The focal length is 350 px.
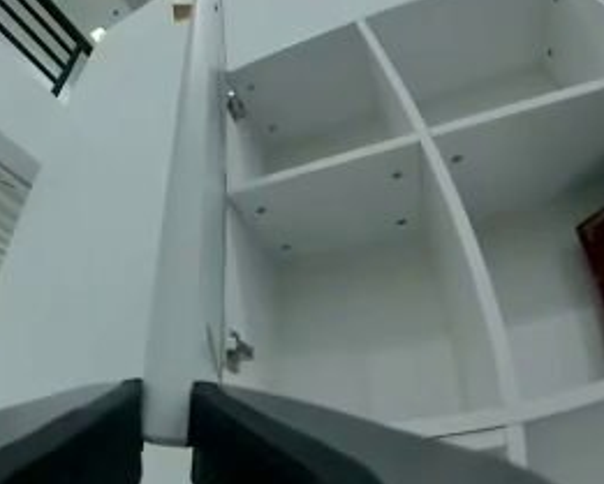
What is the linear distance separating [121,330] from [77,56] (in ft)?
7.422

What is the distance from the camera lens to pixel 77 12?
2785mm

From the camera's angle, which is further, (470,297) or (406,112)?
(406,112)

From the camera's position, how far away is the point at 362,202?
55.7 centimetres

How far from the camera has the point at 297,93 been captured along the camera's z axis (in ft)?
2.406

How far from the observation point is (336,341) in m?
0.606

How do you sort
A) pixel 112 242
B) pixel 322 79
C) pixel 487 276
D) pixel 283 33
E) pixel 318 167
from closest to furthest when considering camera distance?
pixel 487 276, pixel 318 167, pixel 322 79, pixel 112 242, pixel 283 33

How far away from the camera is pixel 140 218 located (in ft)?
3.021

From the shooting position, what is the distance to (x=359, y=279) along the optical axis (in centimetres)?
64.6

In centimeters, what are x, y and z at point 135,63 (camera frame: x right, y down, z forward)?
(-80.5, -93.3, 151.1)

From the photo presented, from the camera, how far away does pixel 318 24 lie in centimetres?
107.9

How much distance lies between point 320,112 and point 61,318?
0.888 m

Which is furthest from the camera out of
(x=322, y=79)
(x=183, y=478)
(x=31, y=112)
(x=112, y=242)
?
(x=31, y=112)

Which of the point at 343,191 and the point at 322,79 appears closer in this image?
the point at 343,191

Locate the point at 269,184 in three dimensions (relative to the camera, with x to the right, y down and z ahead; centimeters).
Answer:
(-4.3, -8.1, 49.3)

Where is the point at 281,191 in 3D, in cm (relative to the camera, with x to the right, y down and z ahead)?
(-2.8, -7.3, 51.1)

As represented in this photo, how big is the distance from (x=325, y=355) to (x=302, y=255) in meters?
0.188

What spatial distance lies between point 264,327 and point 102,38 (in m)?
2.561

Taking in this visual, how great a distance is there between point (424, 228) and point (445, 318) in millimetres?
149

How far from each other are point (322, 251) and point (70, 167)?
46.24 inches

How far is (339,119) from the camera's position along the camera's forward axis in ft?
2.658

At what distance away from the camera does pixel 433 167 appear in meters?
0.429

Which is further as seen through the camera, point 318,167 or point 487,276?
point 318,167
